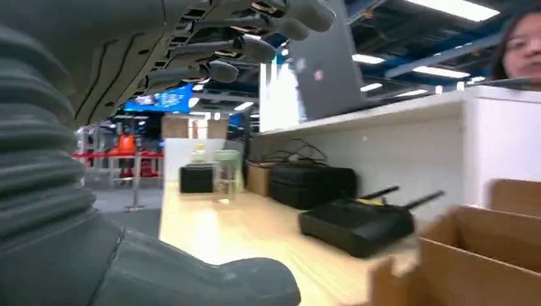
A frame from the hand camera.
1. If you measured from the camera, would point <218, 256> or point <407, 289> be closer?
I'd say point <407, 289>.
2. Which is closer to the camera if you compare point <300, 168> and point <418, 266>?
Point <418, 266> is in front.
